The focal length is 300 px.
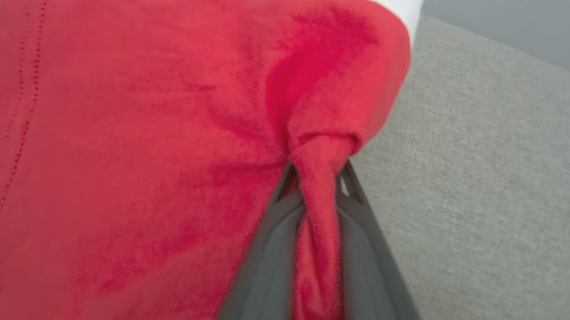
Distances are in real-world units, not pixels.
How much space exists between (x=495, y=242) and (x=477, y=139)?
0.191 feet

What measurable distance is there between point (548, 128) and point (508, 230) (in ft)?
0.269

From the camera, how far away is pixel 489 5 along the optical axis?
0.402 metres

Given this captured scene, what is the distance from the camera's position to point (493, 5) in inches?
15.65

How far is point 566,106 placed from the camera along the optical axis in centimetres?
17.7

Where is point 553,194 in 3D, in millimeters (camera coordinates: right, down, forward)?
(151, 20, 149)

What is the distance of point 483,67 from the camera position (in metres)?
0.188

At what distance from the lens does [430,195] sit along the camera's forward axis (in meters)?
0.146

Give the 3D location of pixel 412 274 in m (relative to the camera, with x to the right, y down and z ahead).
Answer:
(0.058, 0.053, 0.133)

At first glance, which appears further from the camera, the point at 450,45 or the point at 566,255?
the point at 450,45

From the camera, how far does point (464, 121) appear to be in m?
0.165

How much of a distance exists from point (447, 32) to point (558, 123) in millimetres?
98

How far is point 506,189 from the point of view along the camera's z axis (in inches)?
5.88

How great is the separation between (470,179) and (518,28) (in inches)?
16.83

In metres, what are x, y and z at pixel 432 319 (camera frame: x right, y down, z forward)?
(0.064, 0.070, 0.127)

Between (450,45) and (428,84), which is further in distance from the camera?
(450,45)

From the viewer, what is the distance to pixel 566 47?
395mm

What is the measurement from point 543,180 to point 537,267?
0.051m

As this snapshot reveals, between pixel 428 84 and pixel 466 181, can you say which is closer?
pixel 466 181

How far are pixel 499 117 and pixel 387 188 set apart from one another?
93mm

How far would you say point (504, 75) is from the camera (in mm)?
185
